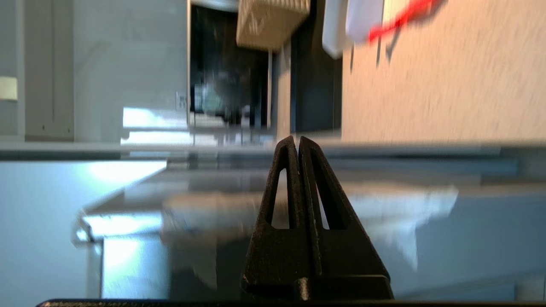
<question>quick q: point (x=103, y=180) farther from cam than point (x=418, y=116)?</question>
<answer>Yep</answer>
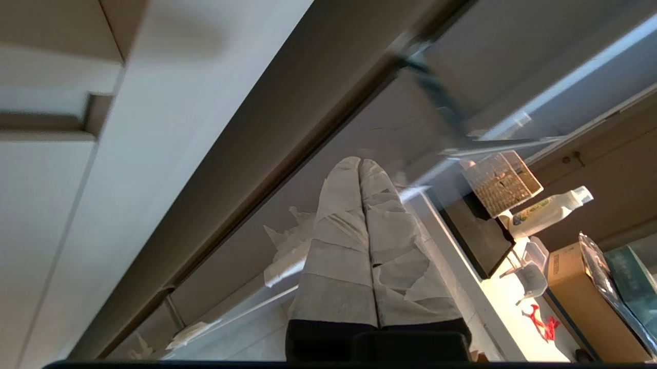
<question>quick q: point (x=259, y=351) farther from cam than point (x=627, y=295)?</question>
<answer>Yep</answer>
